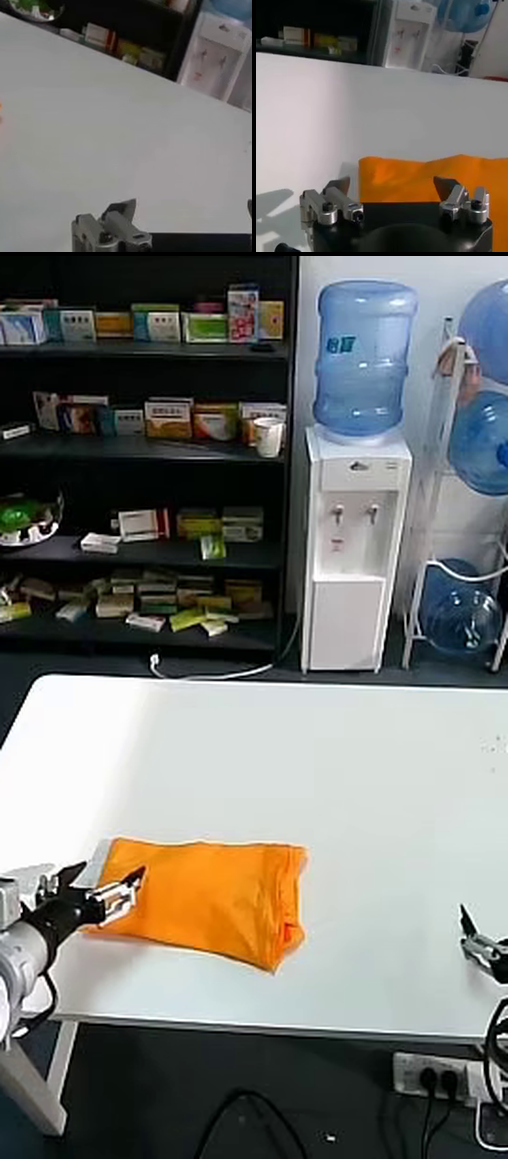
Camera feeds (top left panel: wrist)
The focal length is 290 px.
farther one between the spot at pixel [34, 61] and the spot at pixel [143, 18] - The spot at pixel [143, 18]
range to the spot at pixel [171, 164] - 37.6 cm
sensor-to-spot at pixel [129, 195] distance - 31.0 cm
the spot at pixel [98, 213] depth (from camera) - 28.0 cm
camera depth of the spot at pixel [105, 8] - 194.3 cm
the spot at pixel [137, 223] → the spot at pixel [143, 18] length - 177.0 cm
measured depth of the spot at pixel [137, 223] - 27.8 cm
